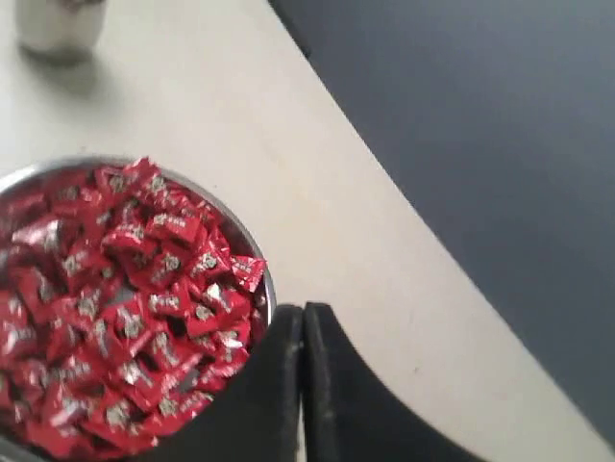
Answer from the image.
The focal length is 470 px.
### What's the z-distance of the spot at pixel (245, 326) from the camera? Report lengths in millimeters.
384mm.

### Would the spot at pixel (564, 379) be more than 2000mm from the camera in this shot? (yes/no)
No.

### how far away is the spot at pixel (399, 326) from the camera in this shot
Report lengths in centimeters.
50.3cm.

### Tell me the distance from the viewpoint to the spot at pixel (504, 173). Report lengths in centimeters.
82.2cm.

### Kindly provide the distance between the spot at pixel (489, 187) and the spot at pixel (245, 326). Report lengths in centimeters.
61.2cm.

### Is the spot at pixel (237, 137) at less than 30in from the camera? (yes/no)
Yes.

